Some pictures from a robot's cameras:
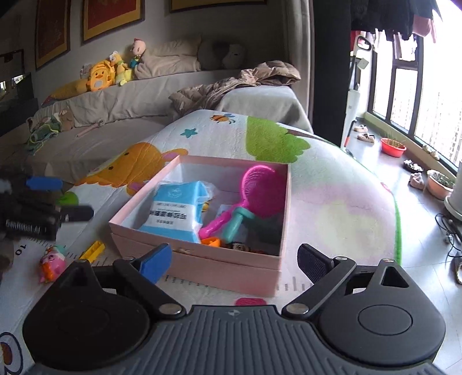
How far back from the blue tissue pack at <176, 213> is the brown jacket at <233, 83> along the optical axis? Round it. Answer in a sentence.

Relative to the blue tissue pack at <176, 213>, the brown jacket at <233, 83> is further back by 20 in.

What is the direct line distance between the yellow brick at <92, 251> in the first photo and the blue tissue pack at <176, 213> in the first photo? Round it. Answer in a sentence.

A string stretched from the yellow brick at <92, 251> in the first photo to the blue tissue pack at <176, 213> in the first photo would measure 6 in.

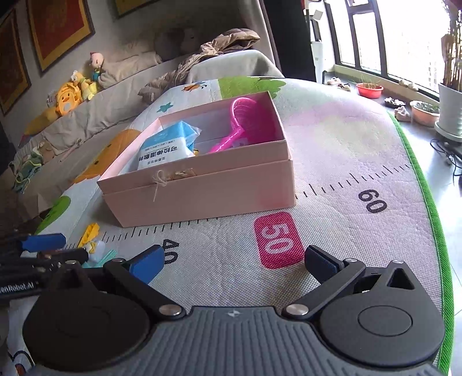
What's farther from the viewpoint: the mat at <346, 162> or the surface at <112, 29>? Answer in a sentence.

Between the mat at <346, 162> and the surface at <112, 29>, the object deeper in the scene is the surface at <112, 29>.

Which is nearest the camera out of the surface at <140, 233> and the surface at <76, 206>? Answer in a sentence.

In the comparison between the surface at <140, 233> and the surface at <76, 206>, the closer to the camera is the surface at <140, 233>.

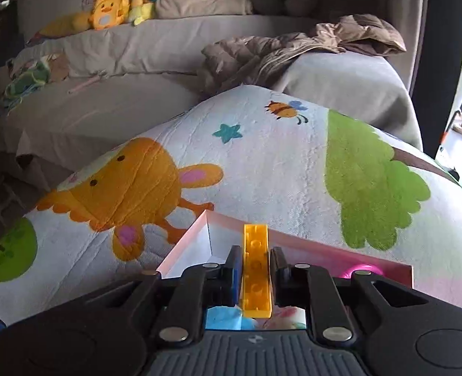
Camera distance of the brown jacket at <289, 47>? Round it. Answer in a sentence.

Along the camera's viewing axis, the brown jacket at <289, 47> is 23 in out.

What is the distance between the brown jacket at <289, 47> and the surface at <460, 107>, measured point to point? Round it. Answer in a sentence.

Measured point to point, the brown jacket at <289, 47> and the surface at <460, 107> are 123 in apart.

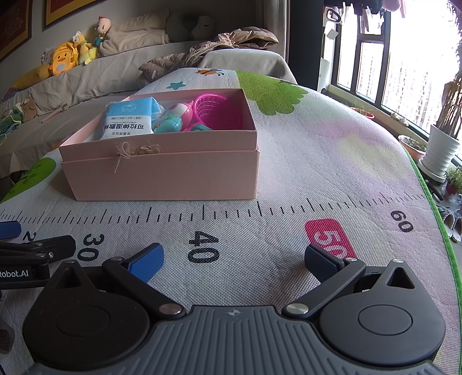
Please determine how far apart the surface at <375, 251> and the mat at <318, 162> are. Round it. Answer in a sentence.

The Euclidean distance from the surface at <375, 251> to the mat at <318, 162> measures 6 in.

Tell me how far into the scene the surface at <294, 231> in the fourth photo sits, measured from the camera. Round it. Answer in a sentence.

Looking through the camera, the surface at <294, 231> in the fourth photo is about 7 in away.

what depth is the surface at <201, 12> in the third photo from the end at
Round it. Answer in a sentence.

The camera is separated from the surface at <201, 12> in the third photo from the end by 41 in.

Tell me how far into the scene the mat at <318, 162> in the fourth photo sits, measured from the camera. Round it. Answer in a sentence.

Judging by eye, the mat at <318, 162> in the fourth photo is 10 in from the camera.

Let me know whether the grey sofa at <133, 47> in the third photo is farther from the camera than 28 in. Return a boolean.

True

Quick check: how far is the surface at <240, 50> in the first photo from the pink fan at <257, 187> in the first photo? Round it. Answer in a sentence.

The surface at <240, 50> in the first photo and the pink fan at <257, 187> in the first photo sit about 48 in from each other.

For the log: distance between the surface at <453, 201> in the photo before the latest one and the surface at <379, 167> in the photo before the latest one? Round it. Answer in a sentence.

From the surface at <453, 201> in the photo before the latest one to the surface at <379, 167> in the photo before the latest one it is 5 in.

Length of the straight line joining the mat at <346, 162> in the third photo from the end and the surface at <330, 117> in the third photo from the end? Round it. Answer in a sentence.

The mat at <346, 162> in the third photo from the end and the surface at <330, 117> in the third photo from the end sit about 5 in from each other.

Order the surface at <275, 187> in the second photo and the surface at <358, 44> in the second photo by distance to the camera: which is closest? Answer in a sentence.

When the surface at <275, 187> in the second photo and the surface at <358, 44> in the second photo are compared by distance to the camera, the closer is the surface at <275, 187> in the second photo.

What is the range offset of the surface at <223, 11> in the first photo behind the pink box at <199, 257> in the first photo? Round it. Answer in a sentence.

With the pink box at <199, 257> in the first photo set to zero depth, the surface at <223, 11> in the first photo sits at 35 in.

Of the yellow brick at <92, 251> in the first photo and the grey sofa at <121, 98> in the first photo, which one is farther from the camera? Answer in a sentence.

Seen from the camera, of the grey sofa at <121, 98> in the first photo and the yellow brick at <92, 251> in the first photo the further one is the grey sofa.

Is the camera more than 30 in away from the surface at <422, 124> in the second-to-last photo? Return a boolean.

True

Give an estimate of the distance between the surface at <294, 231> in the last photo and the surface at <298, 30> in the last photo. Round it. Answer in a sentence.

From the surface at <294, 231> in the last photo to the surface at <298, 30> in the last photo it is 48 in.

